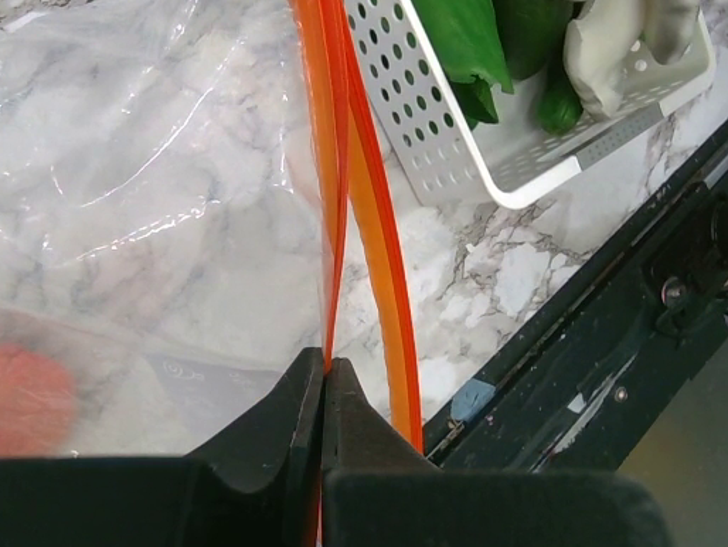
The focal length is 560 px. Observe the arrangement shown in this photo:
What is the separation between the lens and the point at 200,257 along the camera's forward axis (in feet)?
1.020

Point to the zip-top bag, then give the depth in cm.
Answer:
(104,167), 29.1 cm

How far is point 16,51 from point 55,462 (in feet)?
1.029

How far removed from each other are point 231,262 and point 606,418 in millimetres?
319

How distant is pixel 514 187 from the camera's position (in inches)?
12.17

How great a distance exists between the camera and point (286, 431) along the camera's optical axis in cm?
8.9

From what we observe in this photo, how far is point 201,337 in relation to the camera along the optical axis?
0.310 metres

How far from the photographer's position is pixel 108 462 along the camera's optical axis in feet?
0.105

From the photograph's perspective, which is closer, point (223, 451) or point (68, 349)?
point (223, 451)

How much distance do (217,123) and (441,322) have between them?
0.190m

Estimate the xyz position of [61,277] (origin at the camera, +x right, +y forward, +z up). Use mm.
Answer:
(-157, 281, -2)

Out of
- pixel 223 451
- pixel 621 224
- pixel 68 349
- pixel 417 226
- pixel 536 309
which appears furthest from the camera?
pixel 621 224

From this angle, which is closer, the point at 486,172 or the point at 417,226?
the point at 486,172

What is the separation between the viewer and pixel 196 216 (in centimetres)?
31.0

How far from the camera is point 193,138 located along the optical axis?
311mm

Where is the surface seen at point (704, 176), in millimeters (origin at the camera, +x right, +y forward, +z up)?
(299, 497, 85)

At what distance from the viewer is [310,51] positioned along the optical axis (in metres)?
0.126

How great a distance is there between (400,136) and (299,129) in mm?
61
